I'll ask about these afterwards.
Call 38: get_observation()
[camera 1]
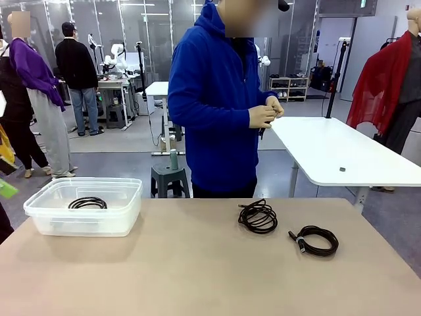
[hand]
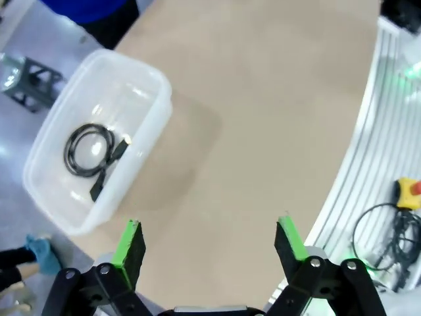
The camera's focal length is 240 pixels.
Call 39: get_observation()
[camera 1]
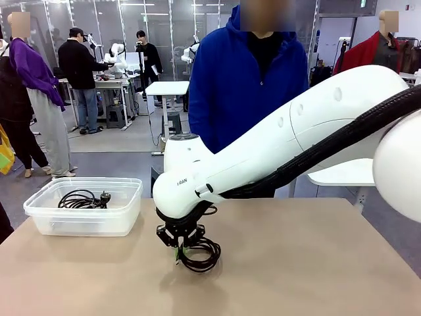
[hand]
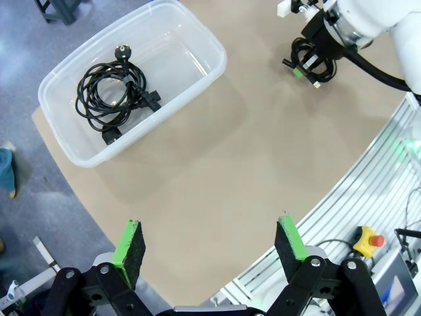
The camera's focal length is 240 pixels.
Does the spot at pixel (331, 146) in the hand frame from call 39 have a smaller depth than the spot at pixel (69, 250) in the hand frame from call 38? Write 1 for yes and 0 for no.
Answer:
1
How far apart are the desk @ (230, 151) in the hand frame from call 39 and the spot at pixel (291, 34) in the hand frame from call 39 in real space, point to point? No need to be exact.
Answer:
around 35 cm
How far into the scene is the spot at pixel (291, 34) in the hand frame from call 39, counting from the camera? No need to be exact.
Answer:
around 53 cm
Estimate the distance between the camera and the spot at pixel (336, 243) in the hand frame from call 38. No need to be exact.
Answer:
around 54 cm
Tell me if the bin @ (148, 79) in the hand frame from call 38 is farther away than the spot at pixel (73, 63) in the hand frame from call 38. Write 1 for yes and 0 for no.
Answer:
0
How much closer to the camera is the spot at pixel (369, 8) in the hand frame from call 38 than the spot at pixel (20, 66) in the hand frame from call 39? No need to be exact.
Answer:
85 cm
